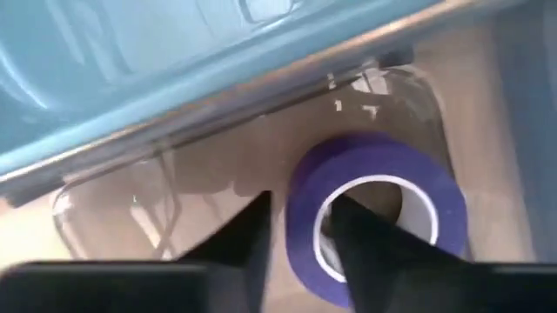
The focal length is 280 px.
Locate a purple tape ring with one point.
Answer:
[382, 188]

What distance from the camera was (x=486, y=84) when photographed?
10.1cm

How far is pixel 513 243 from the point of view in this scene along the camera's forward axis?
0.116 metres

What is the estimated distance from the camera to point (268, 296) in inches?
5.27

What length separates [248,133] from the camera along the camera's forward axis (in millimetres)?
115

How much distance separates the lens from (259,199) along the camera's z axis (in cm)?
9.5

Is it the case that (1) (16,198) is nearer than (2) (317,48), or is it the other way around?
(2) (317,48)

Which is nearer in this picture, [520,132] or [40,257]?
[520,132]

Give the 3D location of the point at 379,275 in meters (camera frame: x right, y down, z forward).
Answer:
(0.024, 0.028, 0.067)

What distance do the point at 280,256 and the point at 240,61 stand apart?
85mm

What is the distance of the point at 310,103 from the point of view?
0.108 metres

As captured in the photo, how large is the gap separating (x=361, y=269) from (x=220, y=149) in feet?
0.231

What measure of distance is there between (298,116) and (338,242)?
0.160ft

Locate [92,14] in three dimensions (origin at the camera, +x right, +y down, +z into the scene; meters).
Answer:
(-0.070, -0.053, 0.106)

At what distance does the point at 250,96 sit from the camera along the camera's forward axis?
4.32 inches

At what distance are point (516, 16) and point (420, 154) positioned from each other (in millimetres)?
59

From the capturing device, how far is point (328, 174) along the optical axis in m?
0.094
